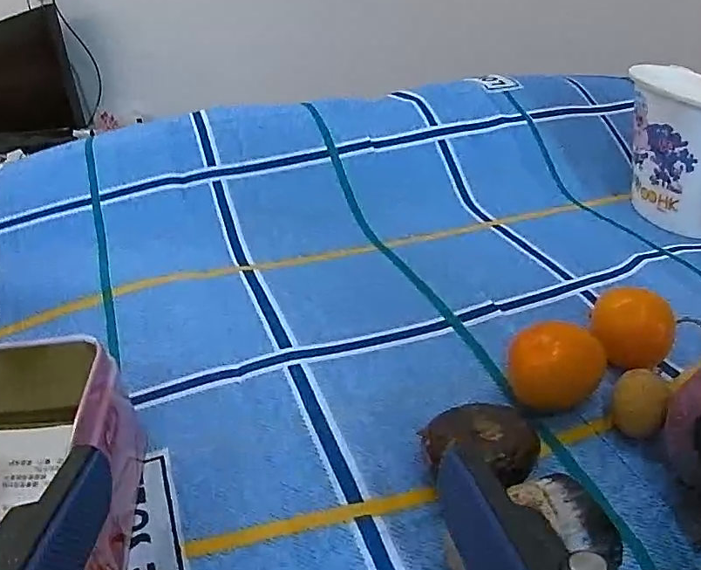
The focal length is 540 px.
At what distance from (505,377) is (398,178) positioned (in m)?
0.169

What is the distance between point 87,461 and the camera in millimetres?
94

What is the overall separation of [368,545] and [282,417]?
64 mm

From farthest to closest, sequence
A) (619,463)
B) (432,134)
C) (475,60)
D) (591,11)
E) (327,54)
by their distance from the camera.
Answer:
(327,54), (475,60), (591,11), (432,134), (619,463)

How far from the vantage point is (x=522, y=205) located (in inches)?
13.60

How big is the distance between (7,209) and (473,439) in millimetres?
309

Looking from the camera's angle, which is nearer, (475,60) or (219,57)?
(475,60)

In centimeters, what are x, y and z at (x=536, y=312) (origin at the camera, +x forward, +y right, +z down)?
(24.9, 9.1, 1.3)

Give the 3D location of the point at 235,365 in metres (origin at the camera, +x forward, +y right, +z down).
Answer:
(0.225, -0.049, 0.035)

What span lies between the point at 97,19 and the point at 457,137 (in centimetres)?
158.8

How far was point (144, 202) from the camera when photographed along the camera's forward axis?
1.022ft

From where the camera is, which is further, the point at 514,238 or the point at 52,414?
the point at 514,238

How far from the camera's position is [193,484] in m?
0.176

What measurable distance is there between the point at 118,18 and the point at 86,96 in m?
0.326

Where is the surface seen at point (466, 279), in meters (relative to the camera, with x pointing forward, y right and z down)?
(0.275, 0.061, -0.003)

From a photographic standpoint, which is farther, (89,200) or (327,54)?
(327,54)

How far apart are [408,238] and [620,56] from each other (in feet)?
3.616

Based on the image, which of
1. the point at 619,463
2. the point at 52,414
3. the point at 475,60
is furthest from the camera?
the point at 475,60

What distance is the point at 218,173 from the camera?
12.85 inches

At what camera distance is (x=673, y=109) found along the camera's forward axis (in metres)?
0.273

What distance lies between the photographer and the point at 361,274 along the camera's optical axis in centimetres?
28.1

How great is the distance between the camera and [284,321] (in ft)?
0.811

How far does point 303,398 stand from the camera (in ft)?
0.681
